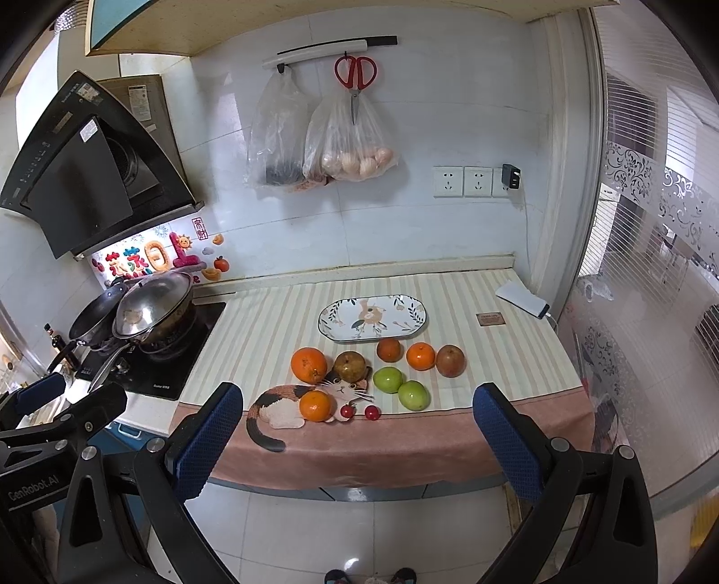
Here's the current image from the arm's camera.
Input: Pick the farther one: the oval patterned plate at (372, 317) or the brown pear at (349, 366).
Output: the oval patterned plate
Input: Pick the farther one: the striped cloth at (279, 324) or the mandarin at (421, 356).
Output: the striped cloth
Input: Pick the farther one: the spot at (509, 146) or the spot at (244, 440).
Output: the spot at (509, 146)
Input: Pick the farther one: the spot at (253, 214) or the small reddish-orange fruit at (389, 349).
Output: the spot at (253, 214)
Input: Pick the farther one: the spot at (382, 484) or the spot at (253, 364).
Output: the spot at (253, 364)
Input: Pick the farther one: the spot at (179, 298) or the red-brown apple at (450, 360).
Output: the spot at (179, 298)
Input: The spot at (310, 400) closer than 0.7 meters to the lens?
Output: yes
